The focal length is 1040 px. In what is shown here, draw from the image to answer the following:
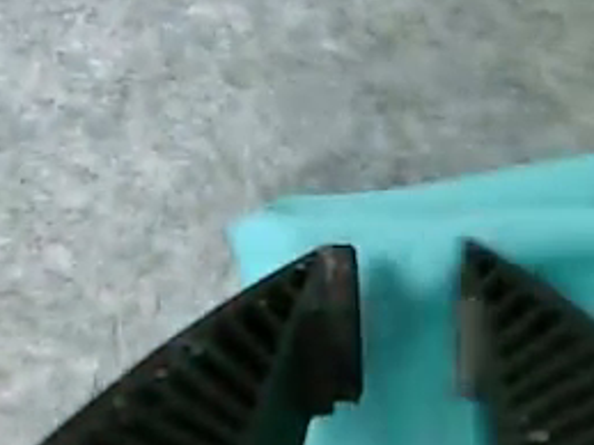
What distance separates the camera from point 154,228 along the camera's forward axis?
0.514 feet

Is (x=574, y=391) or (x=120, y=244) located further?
(x=120, y=244)

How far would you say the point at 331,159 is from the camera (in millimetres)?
154

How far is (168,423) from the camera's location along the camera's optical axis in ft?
0.34

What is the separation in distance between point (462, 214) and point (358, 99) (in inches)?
0.95

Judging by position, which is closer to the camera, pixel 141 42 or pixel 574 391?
pixel 574 391

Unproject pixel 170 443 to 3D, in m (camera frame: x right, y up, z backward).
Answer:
(-0.011, -0.020, -0.100)

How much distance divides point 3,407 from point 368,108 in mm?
67

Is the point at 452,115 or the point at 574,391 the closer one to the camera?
the point at 574,391

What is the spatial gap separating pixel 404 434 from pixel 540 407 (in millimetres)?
46

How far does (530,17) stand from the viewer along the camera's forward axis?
14.9 centimetres

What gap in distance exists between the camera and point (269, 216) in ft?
0.49

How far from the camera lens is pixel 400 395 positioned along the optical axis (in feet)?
0.47

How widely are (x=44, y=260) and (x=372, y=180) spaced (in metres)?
0.05

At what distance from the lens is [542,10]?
14.9cm

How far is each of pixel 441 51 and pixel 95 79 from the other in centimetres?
5.1

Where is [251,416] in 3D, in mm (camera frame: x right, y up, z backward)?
(-4, -18, -104)

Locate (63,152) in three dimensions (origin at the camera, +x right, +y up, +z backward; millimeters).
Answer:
(-34, 10, -157)

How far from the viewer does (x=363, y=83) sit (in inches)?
5.98

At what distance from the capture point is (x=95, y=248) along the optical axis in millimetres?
157
